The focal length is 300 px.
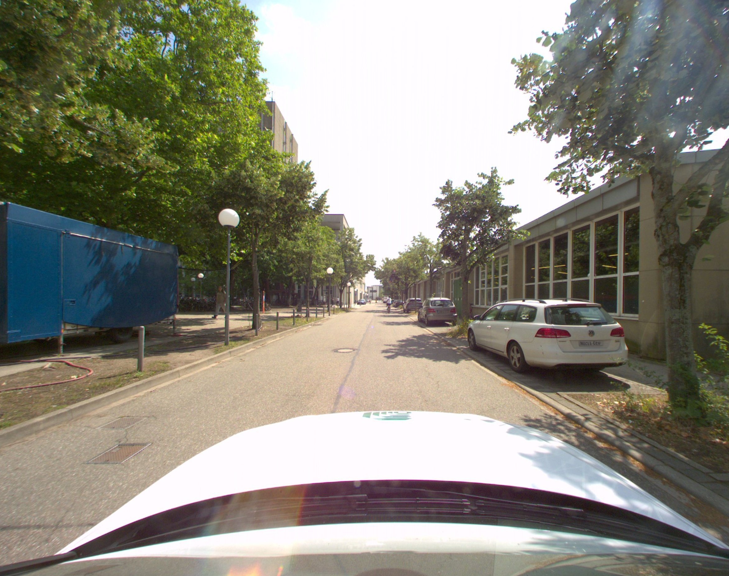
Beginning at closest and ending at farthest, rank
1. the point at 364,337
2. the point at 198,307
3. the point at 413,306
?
1. the point at 364,337
2. the point at 198,307
3. the point at 413,306

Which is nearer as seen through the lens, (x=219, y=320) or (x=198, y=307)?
(x=219, y=320)

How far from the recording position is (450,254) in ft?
47.5

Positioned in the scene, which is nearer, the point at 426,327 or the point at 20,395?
the point at 20,395

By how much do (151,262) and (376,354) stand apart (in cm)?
731

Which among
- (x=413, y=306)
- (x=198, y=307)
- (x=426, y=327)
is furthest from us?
(x=413, y=306)

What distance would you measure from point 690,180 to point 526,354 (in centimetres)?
341

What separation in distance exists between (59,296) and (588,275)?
14.3 meters

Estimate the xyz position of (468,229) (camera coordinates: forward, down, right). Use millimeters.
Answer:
(12153, -2355, 4333)

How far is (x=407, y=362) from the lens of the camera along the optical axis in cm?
701

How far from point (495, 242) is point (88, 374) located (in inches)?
479

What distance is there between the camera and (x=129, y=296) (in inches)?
343

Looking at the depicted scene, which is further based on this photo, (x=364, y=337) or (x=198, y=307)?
(x=198, y=307)

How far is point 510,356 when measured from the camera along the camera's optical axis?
6.19 metres

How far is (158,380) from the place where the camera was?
218 inches

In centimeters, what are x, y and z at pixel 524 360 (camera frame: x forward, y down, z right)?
(560, 138, 313)

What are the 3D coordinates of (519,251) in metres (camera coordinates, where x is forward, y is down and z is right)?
(14.22, -1.75, 7.61)

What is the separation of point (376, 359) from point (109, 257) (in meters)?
7.21

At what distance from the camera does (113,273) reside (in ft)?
26.8

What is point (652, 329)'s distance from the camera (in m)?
6.69

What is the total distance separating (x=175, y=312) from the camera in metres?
10.5

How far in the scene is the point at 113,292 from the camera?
26.8 feet

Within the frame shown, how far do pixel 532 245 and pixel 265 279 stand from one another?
42.4 meters
